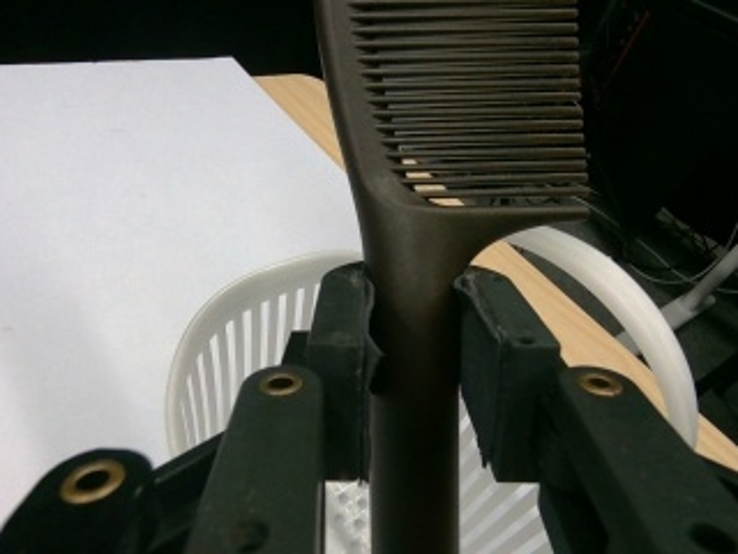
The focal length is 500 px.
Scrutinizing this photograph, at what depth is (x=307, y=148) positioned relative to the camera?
1.280 ft

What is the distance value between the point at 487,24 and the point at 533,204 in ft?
0.12

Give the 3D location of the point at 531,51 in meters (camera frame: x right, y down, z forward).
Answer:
(0.031, -0.043, 0.096)

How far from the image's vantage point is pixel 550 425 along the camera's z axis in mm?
72

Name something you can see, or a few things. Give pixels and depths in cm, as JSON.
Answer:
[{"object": "dark brown comb", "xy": [425, 218], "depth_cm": 9.3}, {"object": "basket", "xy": [229, 335], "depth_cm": 16.3}]

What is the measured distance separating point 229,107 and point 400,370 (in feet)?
1.20

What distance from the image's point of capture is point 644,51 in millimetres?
1362

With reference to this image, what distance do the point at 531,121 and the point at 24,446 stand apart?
0.21 metres

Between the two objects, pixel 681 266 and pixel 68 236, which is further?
pixel 681 266

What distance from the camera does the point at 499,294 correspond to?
9.0cm

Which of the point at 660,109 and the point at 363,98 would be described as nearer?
the point at 363,98

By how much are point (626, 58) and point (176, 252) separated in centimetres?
155.2

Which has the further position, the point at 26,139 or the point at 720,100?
the point at 720,100

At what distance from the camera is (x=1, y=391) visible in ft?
0.67

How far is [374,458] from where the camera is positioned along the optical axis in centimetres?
10.1

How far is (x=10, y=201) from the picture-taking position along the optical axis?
0.911 ft

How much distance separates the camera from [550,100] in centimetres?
9.6

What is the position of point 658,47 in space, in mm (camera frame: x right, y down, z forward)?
(770, -611, 1320)
